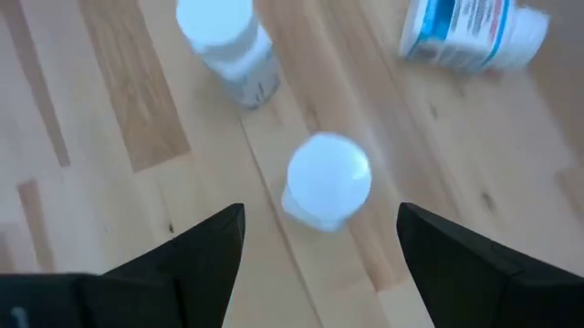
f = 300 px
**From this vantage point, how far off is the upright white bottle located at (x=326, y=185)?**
About 0.14 m from the camera.

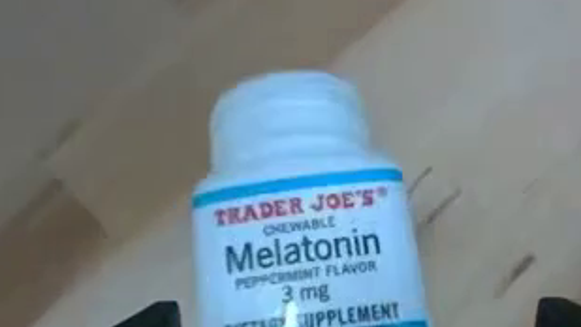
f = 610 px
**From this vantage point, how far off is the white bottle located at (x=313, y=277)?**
About 0.12 m from the camera.

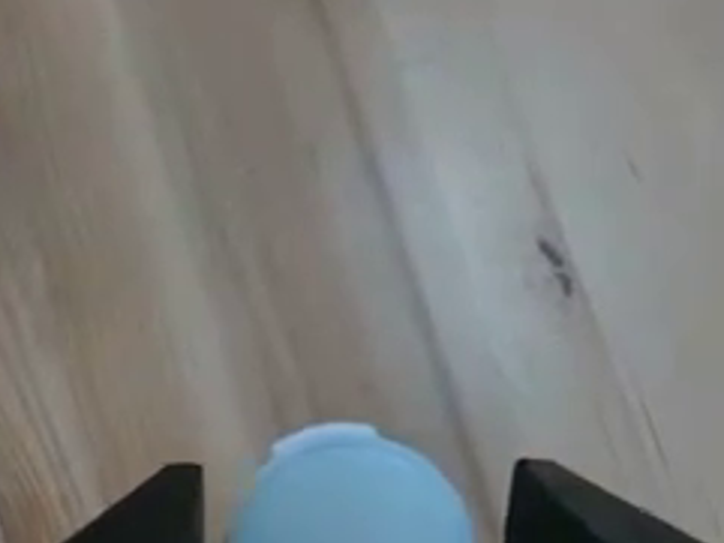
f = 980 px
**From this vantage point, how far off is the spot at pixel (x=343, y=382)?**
About 0.16 m from the camera.

